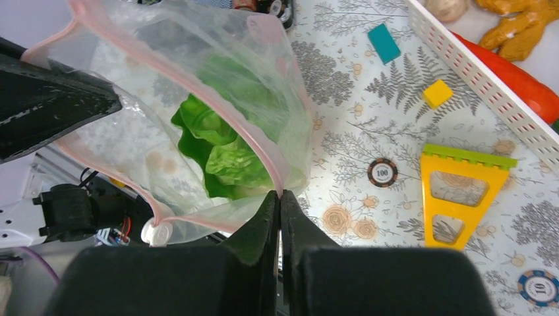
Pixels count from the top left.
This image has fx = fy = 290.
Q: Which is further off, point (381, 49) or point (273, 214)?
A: point (381, 49)
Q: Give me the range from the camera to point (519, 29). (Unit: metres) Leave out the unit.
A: 0.323
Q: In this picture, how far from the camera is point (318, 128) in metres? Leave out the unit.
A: 0.428
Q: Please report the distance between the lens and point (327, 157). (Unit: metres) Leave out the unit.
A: 0.421
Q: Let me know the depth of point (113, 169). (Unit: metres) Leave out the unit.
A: 0.231
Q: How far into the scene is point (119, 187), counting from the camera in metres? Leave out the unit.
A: 0.562
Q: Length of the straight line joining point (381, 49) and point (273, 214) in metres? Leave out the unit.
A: 0.360
